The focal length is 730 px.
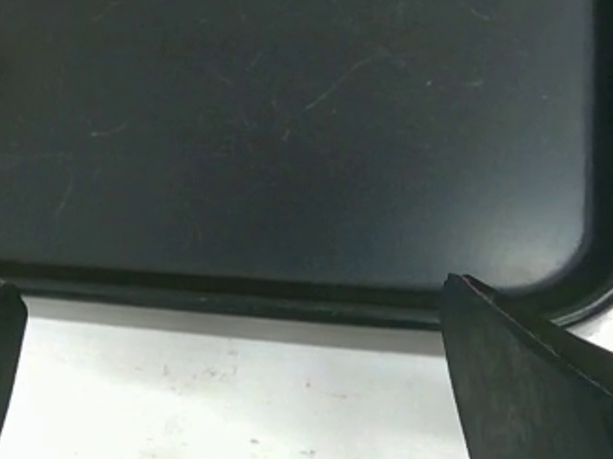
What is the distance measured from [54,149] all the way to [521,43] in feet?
0.57

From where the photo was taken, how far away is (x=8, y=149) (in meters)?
0.28

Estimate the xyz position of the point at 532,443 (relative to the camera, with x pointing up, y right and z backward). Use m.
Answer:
(-0.029, 0.031, -0.104)

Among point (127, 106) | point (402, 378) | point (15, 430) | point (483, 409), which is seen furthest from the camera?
point (127, 106)

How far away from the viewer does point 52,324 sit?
258 mm

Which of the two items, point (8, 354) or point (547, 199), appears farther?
point (547, 199)

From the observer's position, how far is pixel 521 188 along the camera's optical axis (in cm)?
22.8

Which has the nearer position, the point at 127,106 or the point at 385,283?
the point at 385,283

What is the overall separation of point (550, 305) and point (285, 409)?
8.5 centimetres

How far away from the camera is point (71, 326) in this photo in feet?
0.84

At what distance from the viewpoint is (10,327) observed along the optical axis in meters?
0.14

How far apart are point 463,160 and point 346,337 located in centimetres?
6.7

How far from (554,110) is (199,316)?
0.13 m

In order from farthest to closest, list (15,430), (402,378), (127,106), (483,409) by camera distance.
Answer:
(127,106), (15,430), (402,378), (483,409)

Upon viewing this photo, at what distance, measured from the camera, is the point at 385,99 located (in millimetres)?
247

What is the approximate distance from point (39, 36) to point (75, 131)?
0.05 meters

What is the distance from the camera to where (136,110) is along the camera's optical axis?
27.2 cm

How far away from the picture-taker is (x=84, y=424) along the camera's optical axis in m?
0.24

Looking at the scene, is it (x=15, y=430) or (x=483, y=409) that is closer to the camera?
(x=483, y=409)

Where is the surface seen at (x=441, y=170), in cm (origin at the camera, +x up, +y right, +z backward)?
(1.9, 4.2, -23.6)

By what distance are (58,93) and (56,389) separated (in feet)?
0.38

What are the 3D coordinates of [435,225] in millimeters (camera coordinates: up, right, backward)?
(1, 40, -232)

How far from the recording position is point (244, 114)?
0.851 feet
